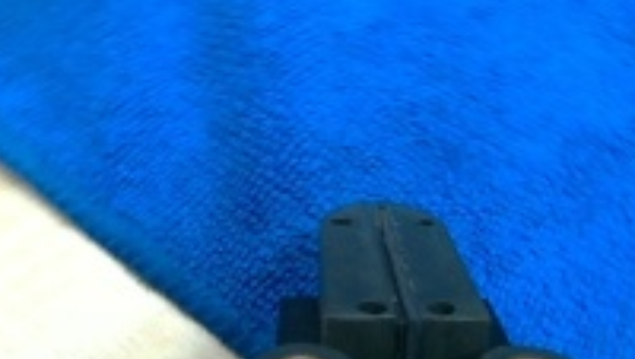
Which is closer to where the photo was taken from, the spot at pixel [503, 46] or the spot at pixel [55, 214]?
spot at pixel [55, 214]
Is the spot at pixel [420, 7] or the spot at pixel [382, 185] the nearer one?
spot at pixel [382, 185]
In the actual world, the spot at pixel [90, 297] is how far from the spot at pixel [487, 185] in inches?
3.0
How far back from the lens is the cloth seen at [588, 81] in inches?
6.4
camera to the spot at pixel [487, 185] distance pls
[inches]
5.3
